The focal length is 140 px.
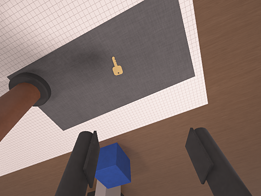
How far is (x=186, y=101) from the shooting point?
40.8cm

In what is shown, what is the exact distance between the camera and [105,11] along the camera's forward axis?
0.278 metres

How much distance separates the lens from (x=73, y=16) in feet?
0.917

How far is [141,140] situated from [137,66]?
5.133 ft

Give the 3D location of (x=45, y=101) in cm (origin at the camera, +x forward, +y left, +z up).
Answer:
(35.9, 22.2, -1.0)

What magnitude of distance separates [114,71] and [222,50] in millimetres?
1258

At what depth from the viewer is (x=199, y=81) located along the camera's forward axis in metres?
0.374

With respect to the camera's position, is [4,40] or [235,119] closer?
[4,40]

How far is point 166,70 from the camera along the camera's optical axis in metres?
0.350

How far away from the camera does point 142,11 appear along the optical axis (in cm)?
27.9

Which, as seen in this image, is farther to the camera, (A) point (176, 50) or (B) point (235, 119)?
(B) point (235, 119)

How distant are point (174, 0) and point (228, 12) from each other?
1121 mm

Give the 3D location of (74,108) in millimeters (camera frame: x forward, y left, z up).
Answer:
(397, 163, -29)

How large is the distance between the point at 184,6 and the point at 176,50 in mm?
87

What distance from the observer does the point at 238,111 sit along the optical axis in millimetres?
1592

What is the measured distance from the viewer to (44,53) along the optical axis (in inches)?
12.38

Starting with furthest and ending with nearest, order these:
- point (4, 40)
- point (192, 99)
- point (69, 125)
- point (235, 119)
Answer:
point (235, 119), point (69, 125), point (192, 99), point (4, 40)
